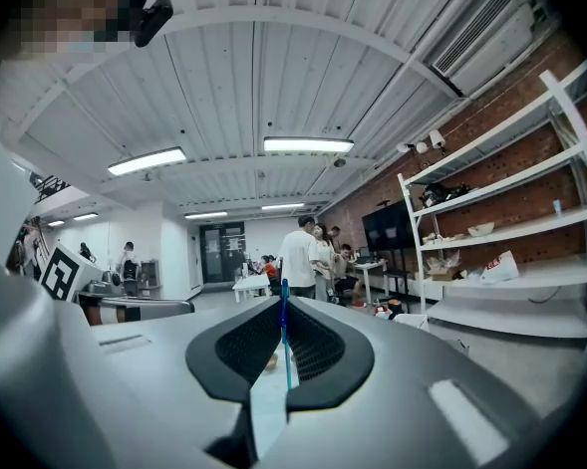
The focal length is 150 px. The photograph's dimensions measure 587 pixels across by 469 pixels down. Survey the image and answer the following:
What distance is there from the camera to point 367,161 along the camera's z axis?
2.774 m

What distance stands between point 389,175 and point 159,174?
4.186 meters

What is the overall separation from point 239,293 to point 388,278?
406.6cm

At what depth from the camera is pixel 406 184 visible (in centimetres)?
161.8

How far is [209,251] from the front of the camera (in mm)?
4805

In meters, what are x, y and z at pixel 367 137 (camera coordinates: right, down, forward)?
(1.256, -1.602, 2.112)

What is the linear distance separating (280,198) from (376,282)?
11.031 ft

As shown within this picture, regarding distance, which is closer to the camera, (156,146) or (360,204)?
(156,146)

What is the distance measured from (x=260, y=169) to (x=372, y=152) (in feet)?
7.403

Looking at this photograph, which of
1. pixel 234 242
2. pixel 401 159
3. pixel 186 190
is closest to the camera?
pixel 401 159

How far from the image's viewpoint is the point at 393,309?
1.850 meters

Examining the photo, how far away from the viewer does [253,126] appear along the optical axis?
5.461 ft

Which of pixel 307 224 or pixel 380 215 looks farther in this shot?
pixel 380 215

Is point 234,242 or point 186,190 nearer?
point 186,190

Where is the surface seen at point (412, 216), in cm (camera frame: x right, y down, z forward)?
(148.9, -20.6, 161.6)

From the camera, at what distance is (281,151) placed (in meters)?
2.306

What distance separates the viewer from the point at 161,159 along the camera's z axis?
1.310 meters

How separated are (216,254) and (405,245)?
204.53 inches

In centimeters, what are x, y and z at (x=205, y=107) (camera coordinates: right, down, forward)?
(-96.7, -141.1, 119.0)

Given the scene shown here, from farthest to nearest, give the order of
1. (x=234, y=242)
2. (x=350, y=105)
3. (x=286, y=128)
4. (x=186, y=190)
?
(x=234, y=242) > (x=186, y=190) > (x=286, y=128) > (x=350, y=105)

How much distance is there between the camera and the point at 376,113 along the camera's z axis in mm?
1566

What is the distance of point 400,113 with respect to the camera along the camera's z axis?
1.516 metres

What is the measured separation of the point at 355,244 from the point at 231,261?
3888 millimetres
